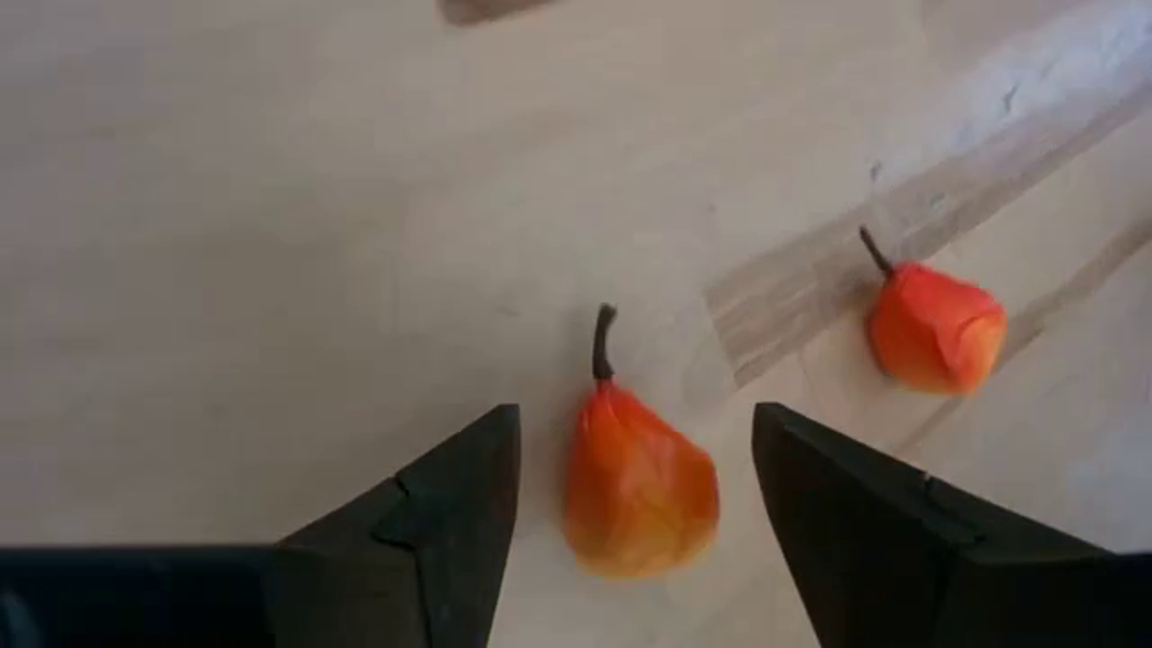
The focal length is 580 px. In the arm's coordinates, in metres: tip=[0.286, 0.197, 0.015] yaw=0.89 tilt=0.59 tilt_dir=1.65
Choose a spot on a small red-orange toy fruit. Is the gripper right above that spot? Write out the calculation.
Small red-orange toy fruit: at (641, 494)
Spot straight below the gripper: (636, 426)
Error right in the picture ≈ -0.002 m
Error up in the picture ≈ -0.012 m
Picture right, in the arm's axes = (cos(yaw), sin(yaw)) = (cos(0.89), sin(0.89)) = (0.629, 0.777)
Picture up, in the arm's axes = (-sin(yaw), cos(yaw)) = (-0.777, 0.629)
Move = error right × picture right + error up × picture up = -0.002 × (0.629, 0.777) + (-0.012) × (-0.777, 0.629) = (0.008, -0.009) m
New position = tip + move = (0.286, 0.197) + (0.008, -0.009) = (0.294, 0.188) m
Length of the move = √(0.008² + (-0.009)²) = 0.012 m
Lined up (within 0.02 m)? 0.012 < 0.02, so yes
